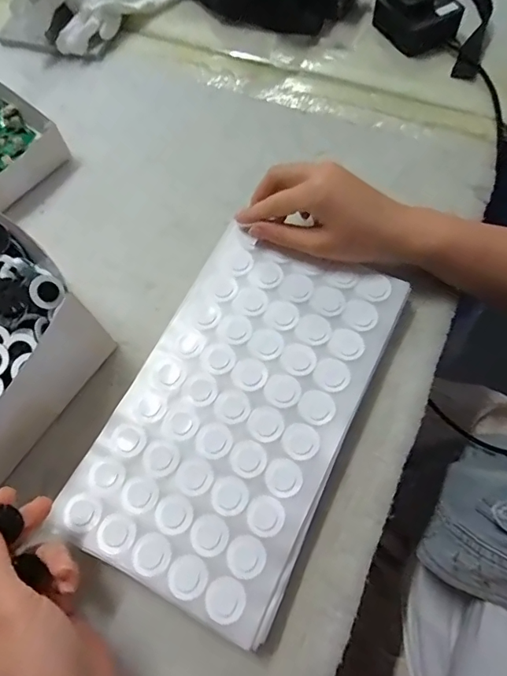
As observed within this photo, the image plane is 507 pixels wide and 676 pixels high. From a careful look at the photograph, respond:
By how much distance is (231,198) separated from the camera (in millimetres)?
476

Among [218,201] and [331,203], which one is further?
[218,201]

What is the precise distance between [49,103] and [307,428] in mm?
469

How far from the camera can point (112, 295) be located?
43.0cm

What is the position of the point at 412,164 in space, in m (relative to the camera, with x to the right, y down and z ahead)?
(0.167, -0.182, 0.484)

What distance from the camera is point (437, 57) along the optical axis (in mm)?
528

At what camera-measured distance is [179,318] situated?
0.38m

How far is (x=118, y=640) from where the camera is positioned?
1.028 ft

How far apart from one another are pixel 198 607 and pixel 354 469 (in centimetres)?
14.9

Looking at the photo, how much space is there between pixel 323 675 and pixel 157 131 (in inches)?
20.86

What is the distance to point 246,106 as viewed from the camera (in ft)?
1.71

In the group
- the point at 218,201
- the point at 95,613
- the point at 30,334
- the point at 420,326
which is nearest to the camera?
the point at 95,613

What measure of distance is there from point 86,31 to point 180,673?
63.7cm

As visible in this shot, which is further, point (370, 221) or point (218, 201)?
point (218, 201)

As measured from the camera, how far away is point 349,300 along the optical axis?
388mm

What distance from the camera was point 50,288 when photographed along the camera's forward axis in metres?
0.37

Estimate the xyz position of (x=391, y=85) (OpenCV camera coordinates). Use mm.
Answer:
(157, -287, 526)

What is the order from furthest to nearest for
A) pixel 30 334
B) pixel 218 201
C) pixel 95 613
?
pixel 218 201
pixel 30 334
pixel 95 613

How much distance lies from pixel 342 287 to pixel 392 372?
3.23 inches

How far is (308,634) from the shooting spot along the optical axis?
1.039 ft

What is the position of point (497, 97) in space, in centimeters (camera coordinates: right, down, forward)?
(26.0, -25.6, 49.2)

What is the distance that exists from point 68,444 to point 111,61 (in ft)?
1.51

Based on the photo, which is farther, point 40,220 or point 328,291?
point 40,220
